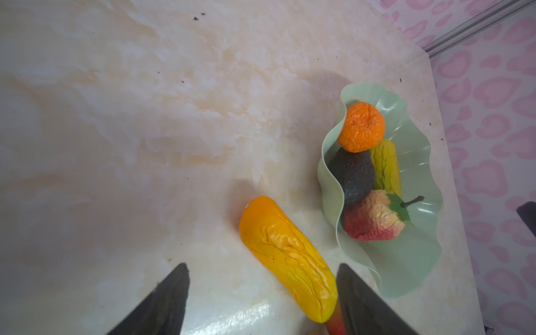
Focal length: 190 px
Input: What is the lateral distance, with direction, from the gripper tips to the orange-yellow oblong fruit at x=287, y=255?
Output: 0.9 in to the right, more or less.
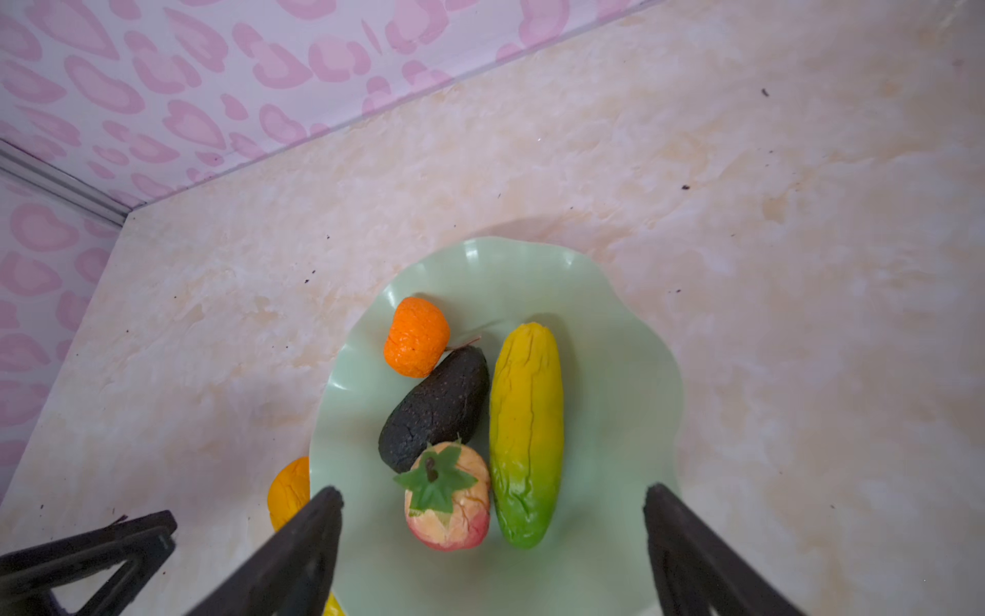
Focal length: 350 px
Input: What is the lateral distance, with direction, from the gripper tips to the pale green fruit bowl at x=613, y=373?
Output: 3.0 in to the right, more or less.
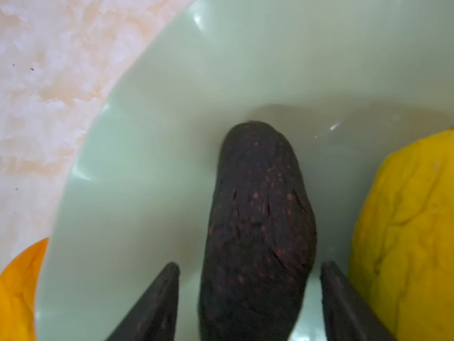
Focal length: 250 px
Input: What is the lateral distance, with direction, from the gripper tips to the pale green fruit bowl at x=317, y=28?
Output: 1.1 in to the right, more or less.
